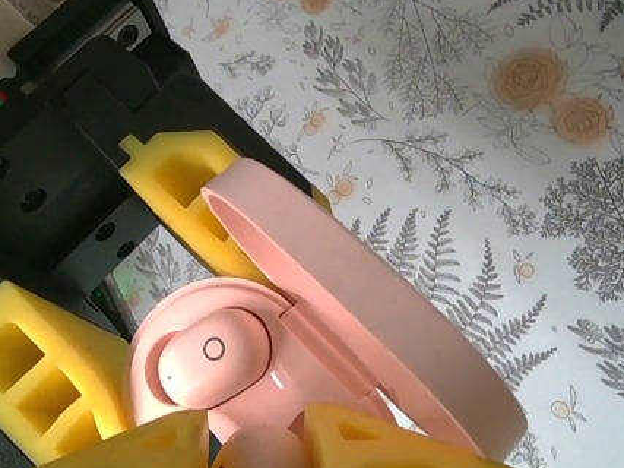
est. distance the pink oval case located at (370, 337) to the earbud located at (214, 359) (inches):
1.5
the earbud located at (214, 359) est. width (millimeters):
14
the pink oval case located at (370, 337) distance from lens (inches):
2.7
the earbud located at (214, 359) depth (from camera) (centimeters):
10.0
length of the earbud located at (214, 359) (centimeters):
2.1
